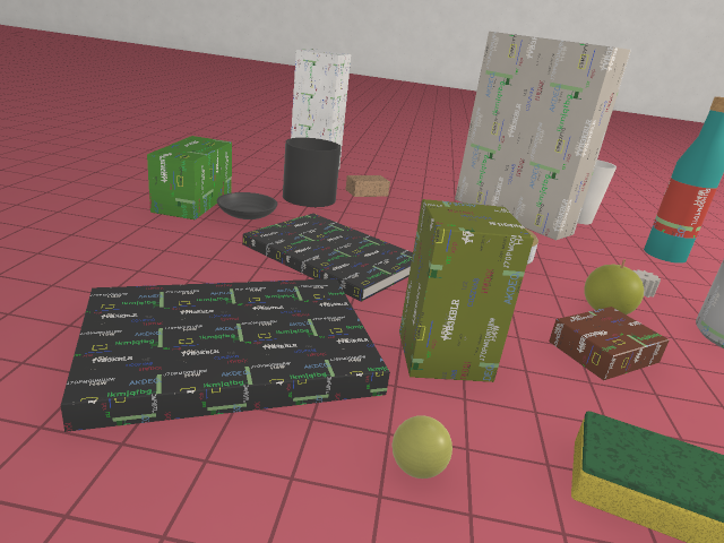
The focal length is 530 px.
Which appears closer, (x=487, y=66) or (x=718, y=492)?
(x=718, y=492)

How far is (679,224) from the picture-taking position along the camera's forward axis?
30.01 inches

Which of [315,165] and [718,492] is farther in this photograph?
[315,165]

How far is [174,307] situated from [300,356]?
129 mm

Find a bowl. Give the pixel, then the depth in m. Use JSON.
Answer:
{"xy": [247, 205], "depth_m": 0.777}

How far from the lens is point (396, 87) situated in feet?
7.981

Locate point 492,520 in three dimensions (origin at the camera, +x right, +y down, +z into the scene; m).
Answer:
(0.081, 0.155, 0.330)

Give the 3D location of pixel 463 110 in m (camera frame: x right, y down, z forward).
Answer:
(0.384, -0.611, 2.010)

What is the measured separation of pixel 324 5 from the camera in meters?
2.661

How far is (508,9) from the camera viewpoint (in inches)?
100.54

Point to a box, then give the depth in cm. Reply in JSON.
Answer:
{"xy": [368, 186], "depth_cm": 88.9}

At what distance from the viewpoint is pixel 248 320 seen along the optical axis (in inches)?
18.11

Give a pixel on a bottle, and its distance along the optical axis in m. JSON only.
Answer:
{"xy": [689, 191], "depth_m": 0.743}

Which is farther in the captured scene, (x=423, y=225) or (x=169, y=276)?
(x=169, y=276)

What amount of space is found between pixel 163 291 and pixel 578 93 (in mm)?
608

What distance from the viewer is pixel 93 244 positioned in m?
0.611

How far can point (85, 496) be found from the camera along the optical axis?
31.2cm

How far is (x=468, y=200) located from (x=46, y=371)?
0.697 meters

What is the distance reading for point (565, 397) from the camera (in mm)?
454

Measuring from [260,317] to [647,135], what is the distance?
199.5 cm
